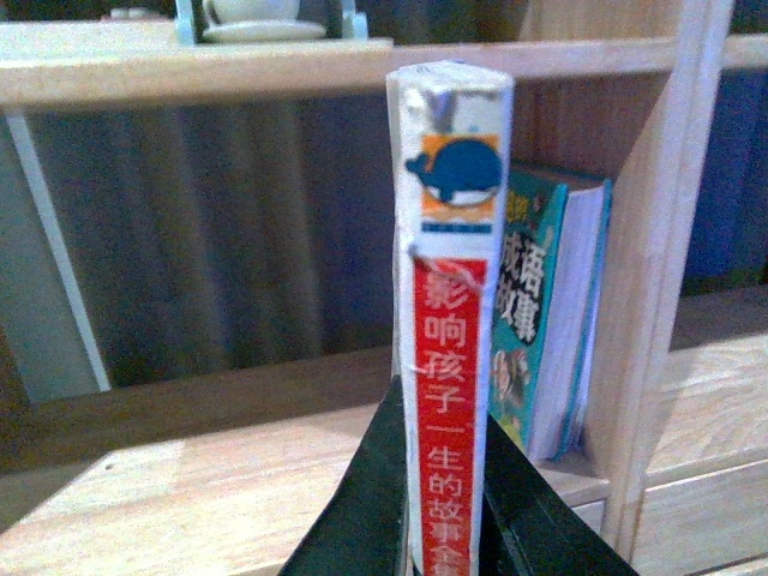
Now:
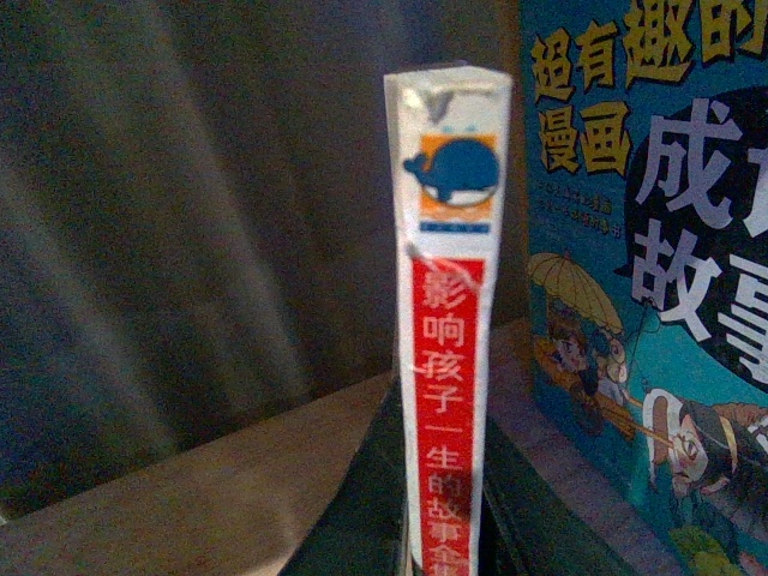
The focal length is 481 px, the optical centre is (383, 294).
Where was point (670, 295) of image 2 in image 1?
[503, 306]
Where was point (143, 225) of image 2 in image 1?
[250, 229]
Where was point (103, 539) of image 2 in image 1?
[195, 403]
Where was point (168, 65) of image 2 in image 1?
[289, 145]
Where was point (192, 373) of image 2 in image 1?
[252, 327]
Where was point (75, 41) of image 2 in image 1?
[244, 126]
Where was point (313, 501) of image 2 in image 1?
[322, 401]
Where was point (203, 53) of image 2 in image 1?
[310, 142]
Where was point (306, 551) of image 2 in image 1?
on the gripper
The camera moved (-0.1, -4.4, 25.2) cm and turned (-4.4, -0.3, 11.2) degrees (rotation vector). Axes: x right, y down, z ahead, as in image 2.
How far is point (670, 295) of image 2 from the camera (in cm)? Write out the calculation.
Same point in image 1: (503, 306)
Lens distortion: small
Corrected for the turn = (503, 306) rotated by (4.4, 0.3, -11.2) degrees = (502, 245)
Parallax in x = 502 - 670 = -168 px
Pixels from centre = 502 - 383 = 119 px
Depth = (focal length * move right - pixels from centre * move ahead) / parallax = (481 * (-0.1) - 119 * 25.2) / (-168) = (-48.1 - 2998.8) / (-168) = -3046.9 / (-168) = 18.1 cm
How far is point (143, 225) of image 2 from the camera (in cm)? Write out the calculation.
Same point in image 1: (250, 229)
Lens distortion: small
Corrected for the turn = (250, 229) rotated by (4.4, 0.3, -11.2) degrees = (237, 219)
Parallax in x = 237 - 143 = 94 px
Pixels from centre = 237 - 383 = -146 px
Depth = (focal length * move right - pixels from centre * move ahead) / parallax = (481 * (-0.1) - (-146) * 25.2) / 94 = (-48.1 - (-3679.2)) / 94 = 3631.1 / 94 = 38.6 cm
